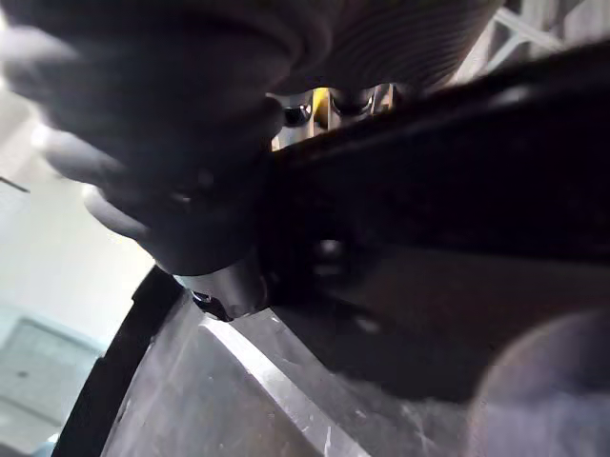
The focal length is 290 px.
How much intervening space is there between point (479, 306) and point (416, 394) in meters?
0.05

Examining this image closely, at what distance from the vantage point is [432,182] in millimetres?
45

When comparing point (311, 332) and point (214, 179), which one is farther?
point (311, 332)

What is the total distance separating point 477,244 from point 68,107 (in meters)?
0.07

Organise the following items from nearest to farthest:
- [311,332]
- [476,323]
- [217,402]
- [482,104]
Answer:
[482,104]
[476,323]
[311,332]
[217,402]

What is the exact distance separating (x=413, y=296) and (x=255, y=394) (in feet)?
0.27

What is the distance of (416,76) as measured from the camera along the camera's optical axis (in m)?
0.06

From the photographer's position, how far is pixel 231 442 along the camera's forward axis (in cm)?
12.9

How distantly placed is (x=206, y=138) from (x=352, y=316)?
0.181 ft

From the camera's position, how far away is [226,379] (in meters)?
0.14

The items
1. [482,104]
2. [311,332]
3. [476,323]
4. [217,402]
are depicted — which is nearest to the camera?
[482,104]

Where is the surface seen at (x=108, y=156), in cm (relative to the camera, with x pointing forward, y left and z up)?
(4.7, 3.1, 1.3)

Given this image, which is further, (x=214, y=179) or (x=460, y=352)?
(x=460, y=352)

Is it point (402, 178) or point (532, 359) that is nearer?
point (402, 178)

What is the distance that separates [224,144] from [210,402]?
0.14 meters

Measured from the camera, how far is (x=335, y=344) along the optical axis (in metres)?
0.08

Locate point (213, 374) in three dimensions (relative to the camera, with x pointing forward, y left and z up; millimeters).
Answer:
(149, 44, -71)

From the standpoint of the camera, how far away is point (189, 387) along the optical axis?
161mm

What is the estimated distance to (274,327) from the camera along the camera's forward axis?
96 mm

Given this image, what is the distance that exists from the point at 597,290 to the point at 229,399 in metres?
0.14

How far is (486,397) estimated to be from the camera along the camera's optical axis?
0.09m

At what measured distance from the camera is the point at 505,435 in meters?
0.07

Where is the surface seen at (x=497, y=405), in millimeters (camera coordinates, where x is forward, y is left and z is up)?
(81, -57, -48)
